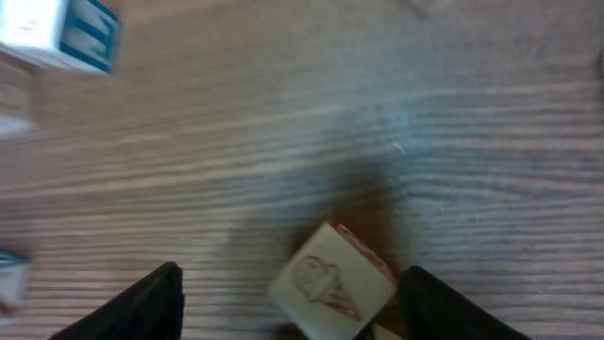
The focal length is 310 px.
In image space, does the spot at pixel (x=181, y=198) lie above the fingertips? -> yes
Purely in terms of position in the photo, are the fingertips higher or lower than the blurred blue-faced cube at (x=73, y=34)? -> lower
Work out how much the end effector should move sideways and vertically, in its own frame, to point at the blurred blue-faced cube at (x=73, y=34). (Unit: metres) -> left 0.101, up 0.069
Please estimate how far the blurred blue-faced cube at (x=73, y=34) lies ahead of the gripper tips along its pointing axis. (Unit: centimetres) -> 7.5
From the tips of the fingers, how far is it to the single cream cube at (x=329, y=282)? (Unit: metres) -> 0.010
